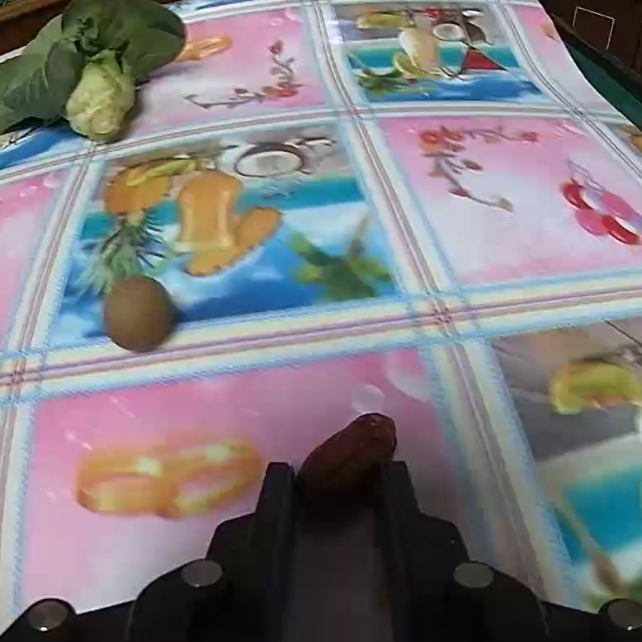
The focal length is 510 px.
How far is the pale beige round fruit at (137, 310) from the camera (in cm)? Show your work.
Physical span: about 2.2 cm
Edge pixels: (127, 279), (151, 350)
Apparent span = sqrt((151 - 127)^2 + (350 - 279)^2) = 75 px
Depth = focal length * physical span / apparent span = 510 * 2.2 / 75 = 15.0 cm
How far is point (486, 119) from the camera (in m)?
0.239
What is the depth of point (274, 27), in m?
0.285
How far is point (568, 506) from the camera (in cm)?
11.7
